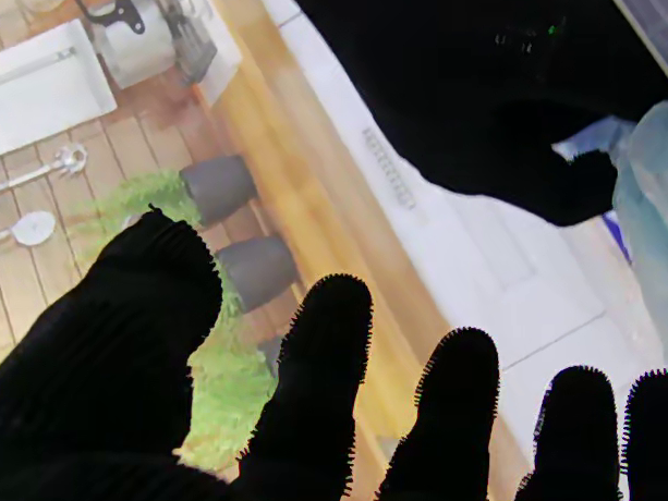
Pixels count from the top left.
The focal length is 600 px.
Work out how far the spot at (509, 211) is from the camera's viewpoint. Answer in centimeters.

44.8

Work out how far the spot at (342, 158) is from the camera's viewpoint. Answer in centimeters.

49.2

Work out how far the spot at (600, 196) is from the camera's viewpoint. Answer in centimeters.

20.2

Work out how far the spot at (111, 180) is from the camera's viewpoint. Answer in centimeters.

49.9

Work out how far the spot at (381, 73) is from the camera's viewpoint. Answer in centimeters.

16.1

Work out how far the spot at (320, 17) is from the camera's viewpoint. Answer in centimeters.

15.9

